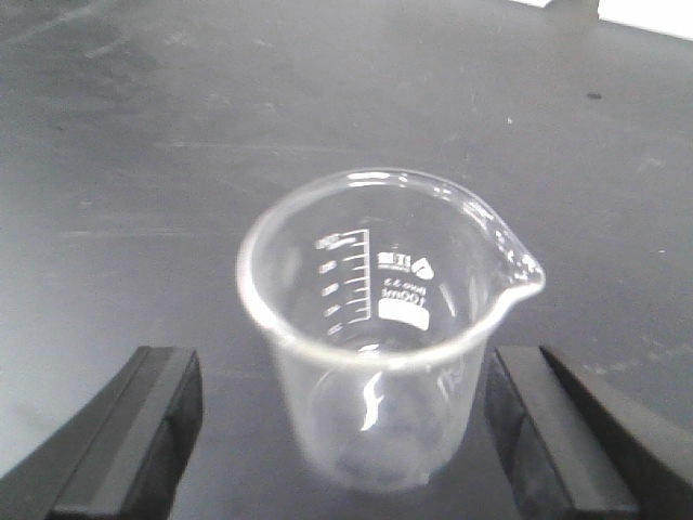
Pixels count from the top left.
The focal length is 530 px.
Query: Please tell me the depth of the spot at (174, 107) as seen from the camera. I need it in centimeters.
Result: 31.8 centimeters
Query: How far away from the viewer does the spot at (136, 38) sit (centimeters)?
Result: 38.5 centimeters
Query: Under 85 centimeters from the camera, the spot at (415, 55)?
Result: Yes
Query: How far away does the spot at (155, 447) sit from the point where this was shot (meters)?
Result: 0.083 meters
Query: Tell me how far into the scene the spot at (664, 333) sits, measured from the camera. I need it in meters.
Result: 0.199 meters
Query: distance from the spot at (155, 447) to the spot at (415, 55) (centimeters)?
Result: 32.7 centimeters
